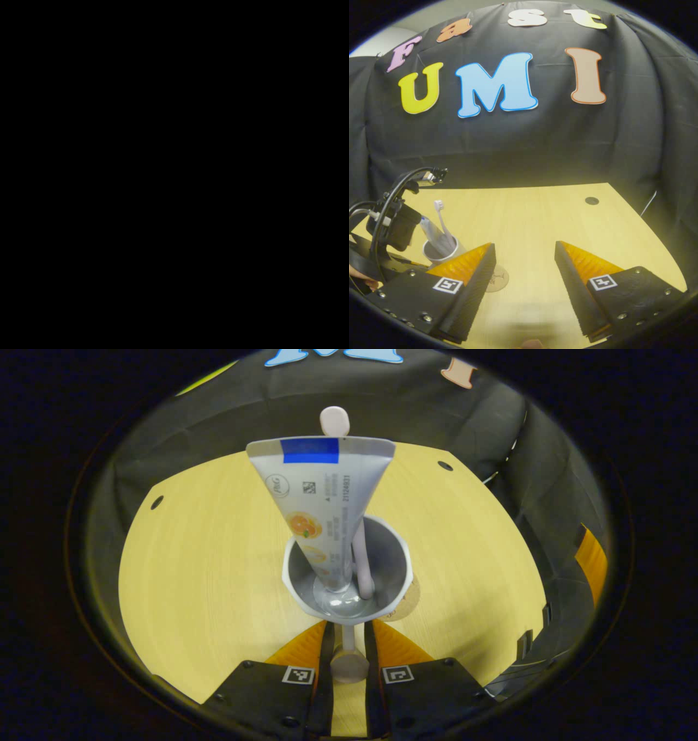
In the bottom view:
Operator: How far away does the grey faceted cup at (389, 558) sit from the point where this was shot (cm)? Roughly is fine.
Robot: ~13 centimeters.
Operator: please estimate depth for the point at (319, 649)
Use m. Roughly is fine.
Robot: ~0.10 meters.
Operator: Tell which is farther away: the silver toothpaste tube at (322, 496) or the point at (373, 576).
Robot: The point at (373, 576).
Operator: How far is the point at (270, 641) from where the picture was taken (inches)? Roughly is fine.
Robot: ~7 inches.
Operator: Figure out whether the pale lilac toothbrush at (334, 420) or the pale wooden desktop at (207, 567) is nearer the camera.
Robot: The pale lilac toothbrush.
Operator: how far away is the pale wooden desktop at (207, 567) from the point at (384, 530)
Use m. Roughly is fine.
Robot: ~0.26 meters.
